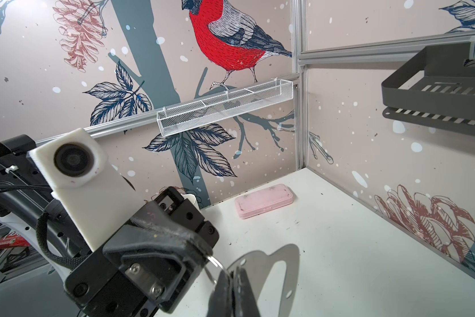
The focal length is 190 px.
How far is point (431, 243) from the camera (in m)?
0.496
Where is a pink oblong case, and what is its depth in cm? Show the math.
Position in the image: (272, 197)
Opposite edges: (236, 209), (290, 192)
Apparent span = sqrt((290 - 236)^2 + (209 - 192)^2) = 57 px
Actual span: about 20.6 cm
Distance from the camera = focal length * actual span / apparent span = 190 * 20.6 / 57 = 68.7 cm
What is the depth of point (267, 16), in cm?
63.3
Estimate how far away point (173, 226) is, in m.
0.111
